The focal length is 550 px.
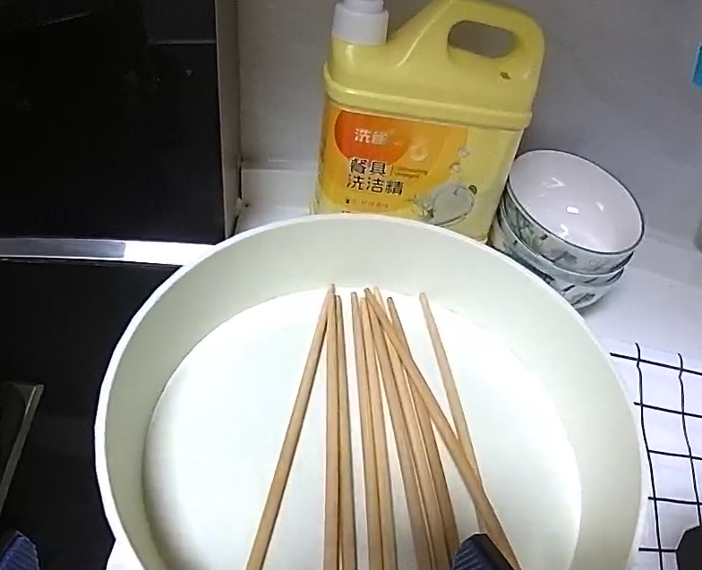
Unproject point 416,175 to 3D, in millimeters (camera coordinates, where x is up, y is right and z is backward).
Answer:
(75, 46, -372)

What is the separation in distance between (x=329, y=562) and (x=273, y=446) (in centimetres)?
7.4

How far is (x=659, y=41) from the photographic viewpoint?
36.9cm

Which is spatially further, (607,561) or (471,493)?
(471,493)

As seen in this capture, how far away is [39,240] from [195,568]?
1.035 feet

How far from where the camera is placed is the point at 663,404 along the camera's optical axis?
39.3 centimetres

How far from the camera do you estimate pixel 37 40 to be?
29.6cm

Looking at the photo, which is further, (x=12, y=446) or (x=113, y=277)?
(x=113, y=277)

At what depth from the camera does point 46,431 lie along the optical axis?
0.303 m

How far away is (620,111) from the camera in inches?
16.52

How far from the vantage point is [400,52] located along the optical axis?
324mm

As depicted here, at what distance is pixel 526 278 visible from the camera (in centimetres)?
34.9

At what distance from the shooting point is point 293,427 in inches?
11.97

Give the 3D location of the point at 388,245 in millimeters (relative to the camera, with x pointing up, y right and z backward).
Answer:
(27, 25, -373)

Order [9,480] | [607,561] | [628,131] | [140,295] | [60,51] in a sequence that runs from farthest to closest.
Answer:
[628,131] → [140,295] → [60,51] → [9,480] → [607,561]

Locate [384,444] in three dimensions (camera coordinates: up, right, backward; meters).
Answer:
(-0.090, 0.021, -0.305)

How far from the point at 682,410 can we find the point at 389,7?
0.385 meters

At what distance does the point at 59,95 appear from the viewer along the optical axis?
32.7cm

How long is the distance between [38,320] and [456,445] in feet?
1.017

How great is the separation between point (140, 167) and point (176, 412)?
0.185 m

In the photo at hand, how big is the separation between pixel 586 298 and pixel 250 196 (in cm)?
29.3

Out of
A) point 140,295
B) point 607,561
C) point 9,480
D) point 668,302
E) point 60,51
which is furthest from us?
point 668,302

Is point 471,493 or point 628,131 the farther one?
point 628,131
